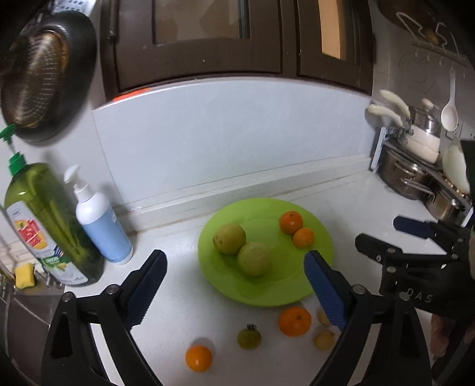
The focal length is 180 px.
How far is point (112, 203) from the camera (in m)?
0.296
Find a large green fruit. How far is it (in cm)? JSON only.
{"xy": [230, 239], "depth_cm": 26.1}
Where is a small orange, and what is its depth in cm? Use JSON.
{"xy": [296, 319], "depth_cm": 17.0}
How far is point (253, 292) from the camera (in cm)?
22.3
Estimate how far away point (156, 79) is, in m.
0.257
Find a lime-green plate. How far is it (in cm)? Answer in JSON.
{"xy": [286, 284], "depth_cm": 23.2}
